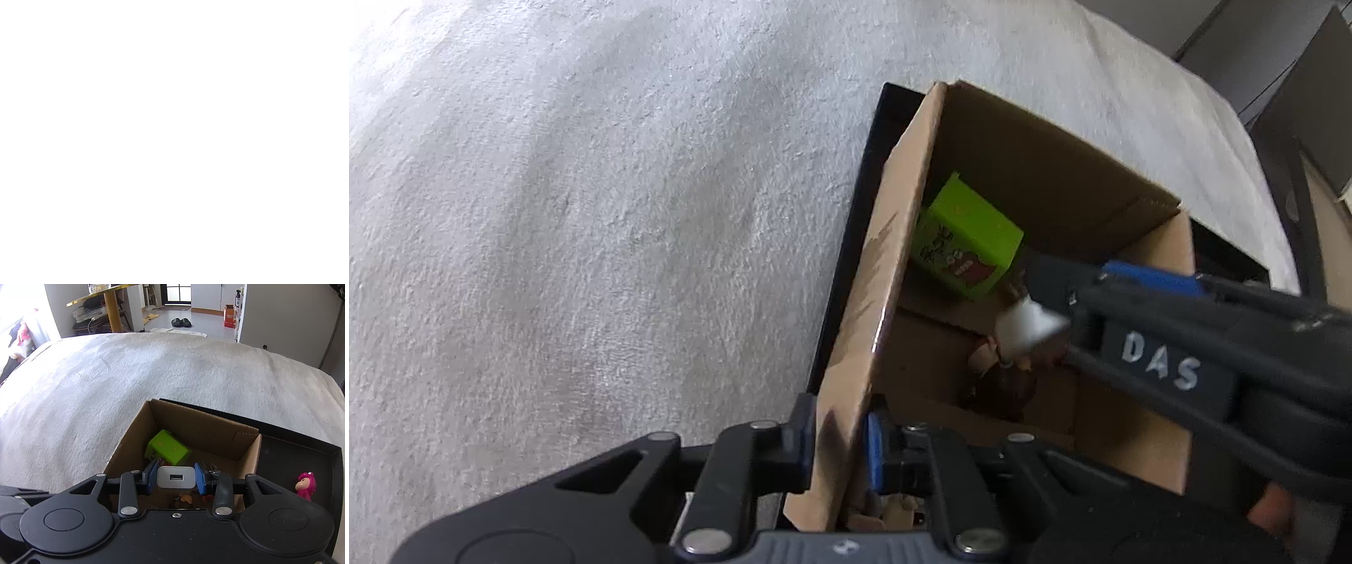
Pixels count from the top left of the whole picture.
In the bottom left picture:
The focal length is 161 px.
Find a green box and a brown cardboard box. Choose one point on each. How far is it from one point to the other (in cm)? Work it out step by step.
Green box: pixel (167, 449), depth ≈ 21.2 cm
Brown cardboard box: pixel (200, 422), depth ≈ 20.4 cm
Offset across the image ≈ 5.6 cm
Depth offset = 21.2 - 20.4 = 0.8 cm
Straight-line distance = √(offset across the image² + depth offset²) = √(5.6² + 0.8²) = 5.7 cm
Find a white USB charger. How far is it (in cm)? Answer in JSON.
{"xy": [176, 477], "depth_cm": 12.9}
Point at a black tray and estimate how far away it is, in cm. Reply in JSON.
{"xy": [302, 456], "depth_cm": 24.2}
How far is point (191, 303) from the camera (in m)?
1.99
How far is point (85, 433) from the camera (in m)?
0.30
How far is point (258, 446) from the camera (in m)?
0.16
